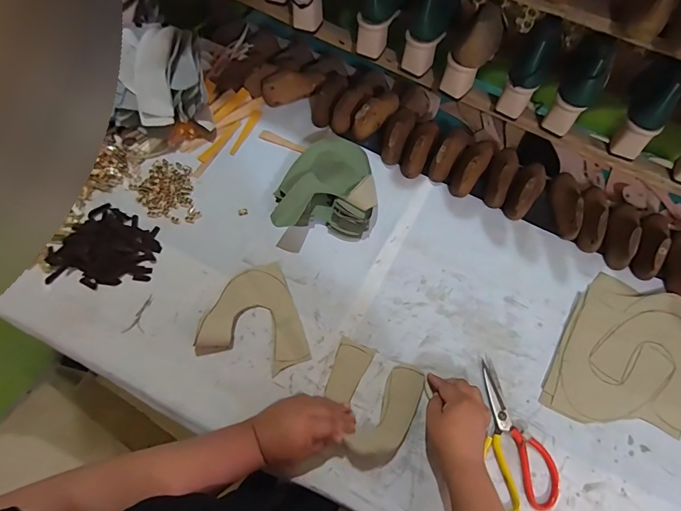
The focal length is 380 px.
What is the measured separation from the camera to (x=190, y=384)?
599 millimetres

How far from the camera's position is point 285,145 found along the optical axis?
786mm

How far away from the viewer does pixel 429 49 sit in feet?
2.203

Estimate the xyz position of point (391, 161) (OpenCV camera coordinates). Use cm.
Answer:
(10.2, -17.9, 74.4)

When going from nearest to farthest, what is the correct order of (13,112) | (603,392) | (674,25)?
1. (674,25)
2. (603,392)
3. (13,112)

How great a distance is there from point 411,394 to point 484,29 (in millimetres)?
575

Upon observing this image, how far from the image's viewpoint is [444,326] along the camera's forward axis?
619 millimetres

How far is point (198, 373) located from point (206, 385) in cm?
2.6

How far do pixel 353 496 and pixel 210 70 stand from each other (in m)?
0.828

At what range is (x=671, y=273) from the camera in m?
0.613

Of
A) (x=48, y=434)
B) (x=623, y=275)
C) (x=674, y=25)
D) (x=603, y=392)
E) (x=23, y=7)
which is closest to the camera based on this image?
(x=674, y=25)

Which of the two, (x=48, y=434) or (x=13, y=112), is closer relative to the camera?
(x=13, y=112)

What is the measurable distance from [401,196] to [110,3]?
722mm

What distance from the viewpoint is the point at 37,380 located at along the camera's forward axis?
4.698 ft

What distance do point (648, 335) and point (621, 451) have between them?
0.190m

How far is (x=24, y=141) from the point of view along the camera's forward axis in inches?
36.68

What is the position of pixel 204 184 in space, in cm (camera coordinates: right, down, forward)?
(-25.8, -13.6, 77.4)

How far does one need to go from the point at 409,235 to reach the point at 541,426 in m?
0.373

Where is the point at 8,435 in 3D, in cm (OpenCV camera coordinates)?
(-110.3, 60.6, 135.5)

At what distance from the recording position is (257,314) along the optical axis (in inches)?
25.36

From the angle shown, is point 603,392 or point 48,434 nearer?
point 603,392

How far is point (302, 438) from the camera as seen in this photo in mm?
484

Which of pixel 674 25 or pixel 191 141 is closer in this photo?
pixel 674 25
